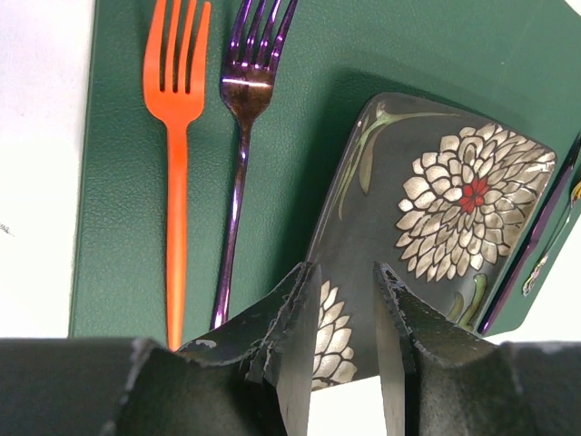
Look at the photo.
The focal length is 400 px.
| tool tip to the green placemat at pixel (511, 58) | 0.19 m |
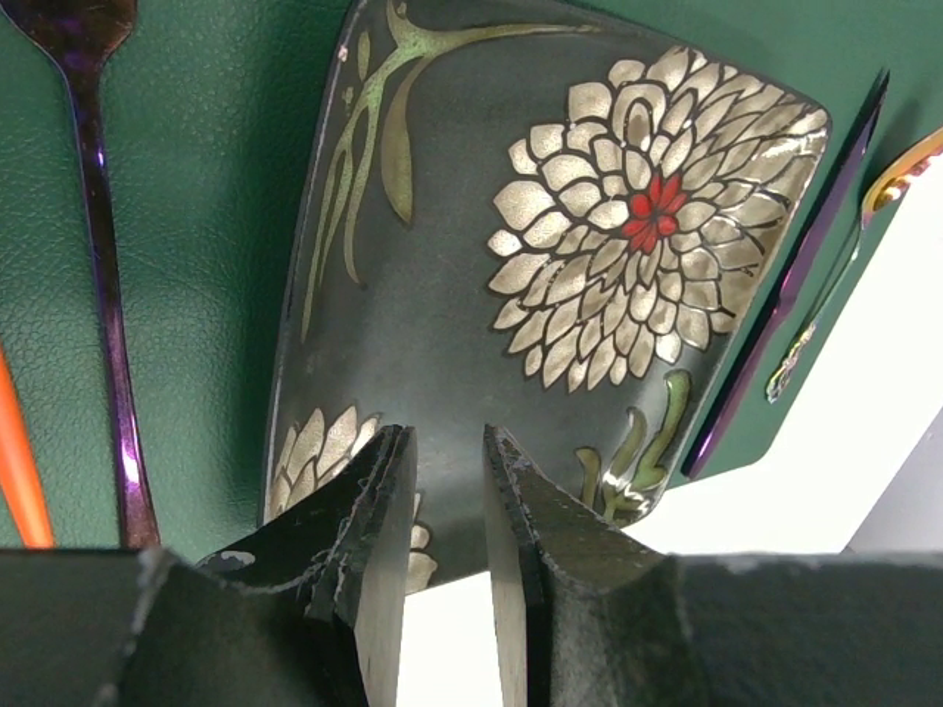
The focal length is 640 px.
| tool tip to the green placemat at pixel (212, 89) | 0.09 m |
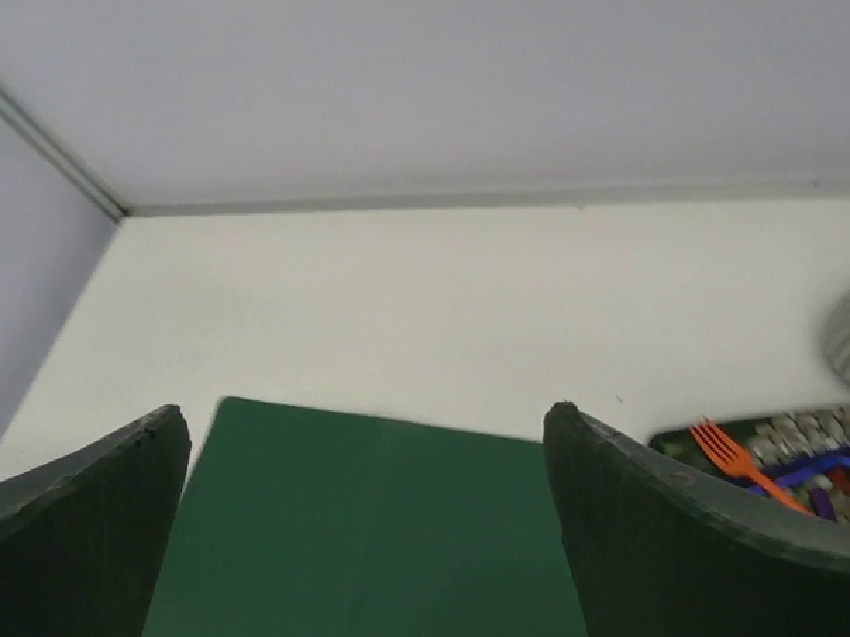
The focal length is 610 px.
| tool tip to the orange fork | 0.43 m |
